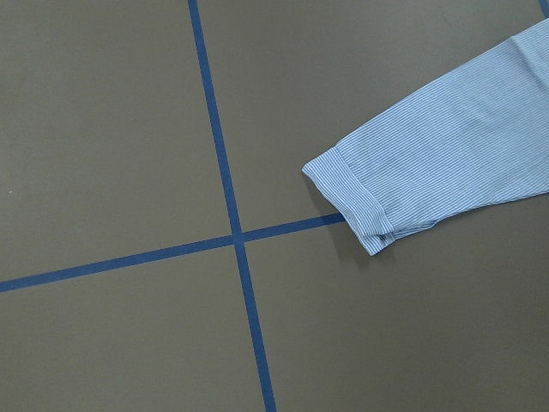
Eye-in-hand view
### What's the range from the camera to the spot at pixel column 339, row 196? Round it.
40cm

### Guess how far the spot at pixel column 97, row 113 is from the lens. Round it.
42cm

### The spot at pixel column 67, row 28 is how far from the camera? Round it.
44cm

### please estimate depth for the spot at pixel column 55, row 59
Round it.
43cm

### How far does the spot at pixel column 117, row 190 lie from the point of view of this shot? Round it.
41cm

